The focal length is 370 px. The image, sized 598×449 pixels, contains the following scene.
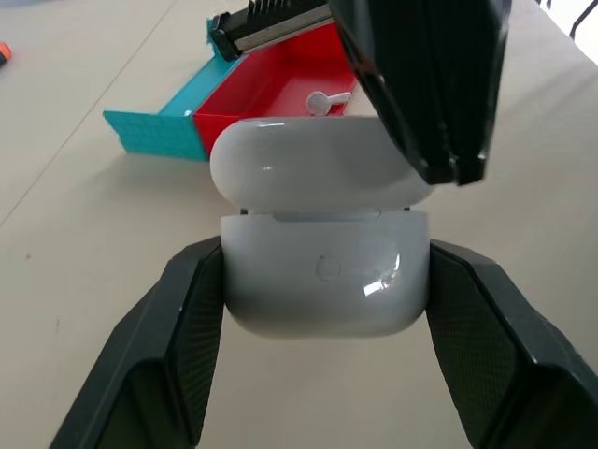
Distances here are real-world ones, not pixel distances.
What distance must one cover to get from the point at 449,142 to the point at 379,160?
19mm

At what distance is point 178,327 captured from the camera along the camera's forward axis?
0.062 metres

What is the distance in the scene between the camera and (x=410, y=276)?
3.34 inches

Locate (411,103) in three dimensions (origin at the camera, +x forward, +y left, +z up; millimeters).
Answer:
(61, -19, 20)

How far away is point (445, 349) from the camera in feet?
0.268

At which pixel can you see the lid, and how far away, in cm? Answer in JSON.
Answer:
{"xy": [308, 159], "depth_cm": 8.1}

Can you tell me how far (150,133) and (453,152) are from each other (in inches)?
12.57

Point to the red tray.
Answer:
(272, 88)

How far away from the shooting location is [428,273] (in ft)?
0.294

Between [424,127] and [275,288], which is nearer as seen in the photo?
[424,127]

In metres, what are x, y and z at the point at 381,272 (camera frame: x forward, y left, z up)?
(0.083, -0.019, -0.011)

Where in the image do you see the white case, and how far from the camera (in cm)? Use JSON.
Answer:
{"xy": [321, 272], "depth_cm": 8.4}

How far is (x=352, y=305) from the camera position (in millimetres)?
82

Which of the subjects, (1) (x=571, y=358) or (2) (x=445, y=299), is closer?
(1) (x=571, y=358)

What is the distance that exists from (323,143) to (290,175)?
1.0cm

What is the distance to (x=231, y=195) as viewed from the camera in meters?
0.085

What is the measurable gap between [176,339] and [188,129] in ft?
0.894

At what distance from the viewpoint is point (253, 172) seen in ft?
0.269

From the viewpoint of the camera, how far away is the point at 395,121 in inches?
2.51
